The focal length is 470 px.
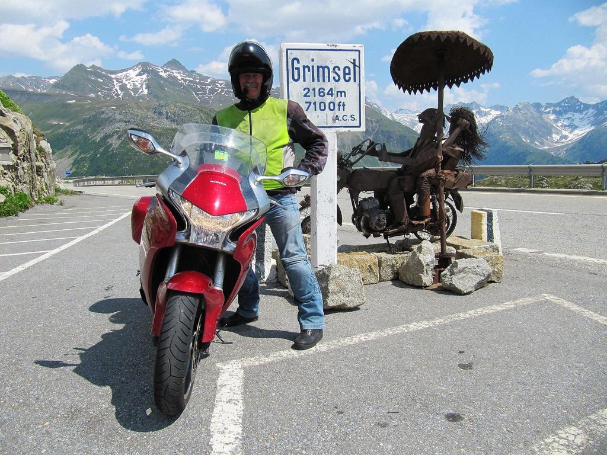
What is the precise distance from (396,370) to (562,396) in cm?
90

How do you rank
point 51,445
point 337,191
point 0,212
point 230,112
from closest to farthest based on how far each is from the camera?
1. point 51,445
2. point 230,112
3. point 337,191
4. point 0,212

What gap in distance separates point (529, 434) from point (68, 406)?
2.31 m

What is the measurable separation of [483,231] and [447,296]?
7.15 feet

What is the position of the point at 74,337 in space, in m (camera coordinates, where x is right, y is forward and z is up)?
(-1.68, 3.48, -0.81)

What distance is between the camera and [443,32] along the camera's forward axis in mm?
4484

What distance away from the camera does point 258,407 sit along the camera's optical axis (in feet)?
8.18

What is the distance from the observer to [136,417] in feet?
7.81

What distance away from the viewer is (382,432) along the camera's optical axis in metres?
2.26

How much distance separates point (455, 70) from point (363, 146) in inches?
59.8

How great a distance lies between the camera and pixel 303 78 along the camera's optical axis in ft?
15.0

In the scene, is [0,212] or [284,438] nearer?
[284,438]

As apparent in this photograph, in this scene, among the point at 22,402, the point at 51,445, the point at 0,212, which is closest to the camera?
the point at 51,445

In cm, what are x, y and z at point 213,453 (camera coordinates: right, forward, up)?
(-40, 210, -100)

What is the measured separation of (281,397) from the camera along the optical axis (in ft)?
8.52

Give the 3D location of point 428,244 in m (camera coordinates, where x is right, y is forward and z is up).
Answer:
(1.35, 5.12, -0.19)

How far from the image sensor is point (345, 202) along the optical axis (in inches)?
577

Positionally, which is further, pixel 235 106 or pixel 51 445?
pixel 235 106

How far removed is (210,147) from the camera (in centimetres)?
285

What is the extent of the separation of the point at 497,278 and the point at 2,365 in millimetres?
4396

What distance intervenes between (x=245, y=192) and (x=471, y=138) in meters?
4.35

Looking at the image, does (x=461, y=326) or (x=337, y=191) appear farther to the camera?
(x=337, y=191)

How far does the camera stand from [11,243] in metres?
7.77
